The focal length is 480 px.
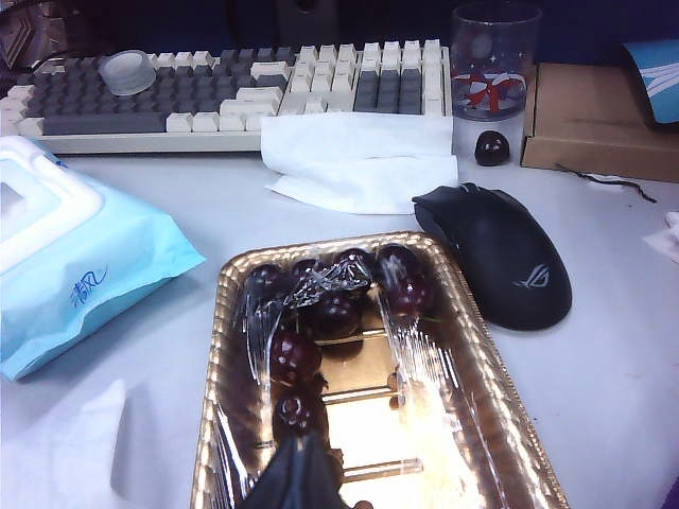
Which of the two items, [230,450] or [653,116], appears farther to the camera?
[653,116]

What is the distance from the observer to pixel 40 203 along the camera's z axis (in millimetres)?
300

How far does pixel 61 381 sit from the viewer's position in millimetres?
258

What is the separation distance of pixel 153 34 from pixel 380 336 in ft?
1.729

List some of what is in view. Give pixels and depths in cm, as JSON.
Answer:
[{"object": "gold tray", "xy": [466, 413], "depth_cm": 22.0}]

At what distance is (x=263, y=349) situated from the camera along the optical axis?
0.236 meters

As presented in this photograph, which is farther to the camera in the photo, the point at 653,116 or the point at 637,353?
the point at 653,116

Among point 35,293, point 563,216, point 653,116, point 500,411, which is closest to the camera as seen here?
point 500,411

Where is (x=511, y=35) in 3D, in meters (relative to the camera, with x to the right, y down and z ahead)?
(0.150, -0.197, 0.438)

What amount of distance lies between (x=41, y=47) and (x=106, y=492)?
20.43 inches

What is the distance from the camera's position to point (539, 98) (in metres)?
0.454

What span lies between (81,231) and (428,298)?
0.202 meters

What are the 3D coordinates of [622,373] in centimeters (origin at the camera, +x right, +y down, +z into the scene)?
(13.9, 6.1, 24.4)

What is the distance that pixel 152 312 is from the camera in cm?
29.4

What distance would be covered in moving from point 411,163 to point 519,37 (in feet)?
0.600

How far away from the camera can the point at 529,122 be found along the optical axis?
1.368ft

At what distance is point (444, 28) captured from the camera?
0.516 metres

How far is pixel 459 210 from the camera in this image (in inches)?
11.27
